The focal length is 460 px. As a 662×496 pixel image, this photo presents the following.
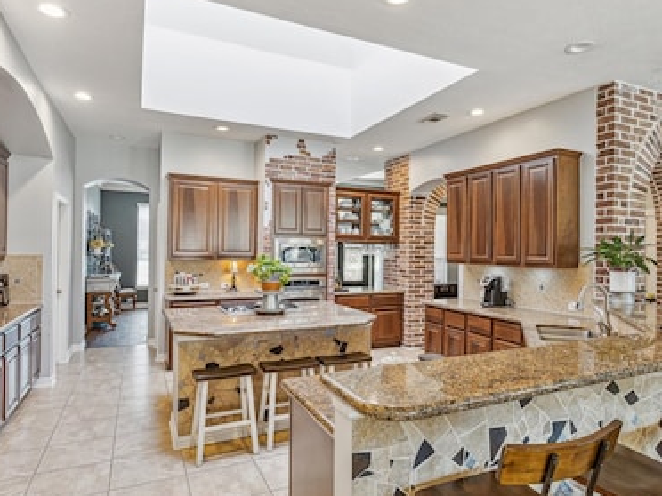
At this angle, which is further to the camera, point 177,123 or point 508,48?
point 177,123

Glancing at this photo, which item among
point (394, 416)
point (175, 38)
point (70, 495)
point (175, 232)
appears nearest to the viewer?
point (394, 416)

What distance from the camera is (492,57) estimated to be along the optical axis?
134 inches

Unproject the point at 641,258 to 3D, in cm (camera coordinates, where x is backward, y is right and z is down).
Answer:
(-346, 241, 8)

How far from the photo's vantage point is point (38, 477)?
301 centimetres

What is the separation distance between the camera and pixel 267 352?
12.2ft

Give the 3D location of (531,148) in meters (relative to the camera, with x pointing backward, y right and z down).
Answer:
(-4.60, 2.05, -1.02)

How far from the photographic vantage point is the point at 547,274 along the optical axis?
4.61 metres

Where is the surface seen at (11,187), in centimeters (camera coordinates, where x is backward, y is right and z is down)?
(-488, -327, -62)

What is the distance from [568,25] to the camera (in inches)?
114

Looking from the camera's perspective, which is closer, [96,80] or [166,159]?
[96,80]

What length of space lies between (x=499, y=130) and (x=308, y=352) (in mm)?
3239

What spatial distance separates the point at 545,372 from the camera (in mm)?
1579

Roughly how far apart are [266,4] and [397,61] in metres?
2.35

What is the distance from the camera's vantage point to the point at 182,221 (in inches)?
231

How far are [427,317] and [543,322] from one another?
1666mm

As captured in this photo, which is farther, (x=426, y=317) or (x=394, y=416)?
(x=426, y=317)

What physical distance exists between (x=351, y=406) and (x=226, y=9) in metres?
4.27

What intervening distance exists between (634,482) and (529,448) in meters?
0.78

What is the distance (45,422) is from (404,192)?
16.7ft

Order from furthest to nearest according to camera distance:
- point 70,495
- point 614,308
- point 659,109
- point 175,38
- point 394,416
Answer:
point 175,38 > point 659,109 > point 614,308 > point 70,495 > point 394,416

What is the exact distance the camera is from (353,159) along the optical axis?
734cm

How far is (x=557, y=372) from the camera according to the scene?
158 cm
